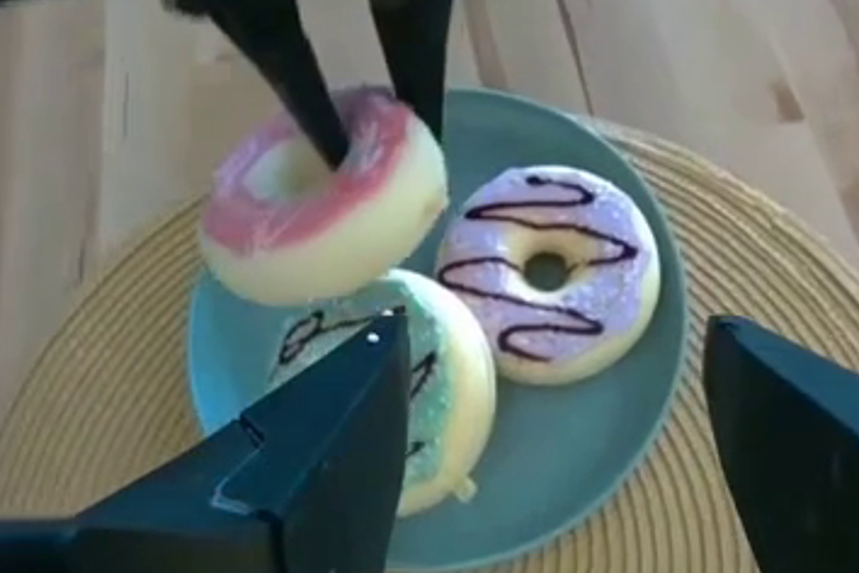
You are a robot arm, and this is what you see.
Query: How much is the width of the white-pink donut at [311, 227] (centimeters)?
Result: Approx. 7.4 cm
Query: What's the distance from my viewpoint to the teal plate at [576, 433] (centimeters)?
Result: Approx. 28.1 cm
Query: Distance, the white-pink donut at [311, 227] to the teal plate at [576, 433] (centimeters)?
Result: Approx. 12.4 cm
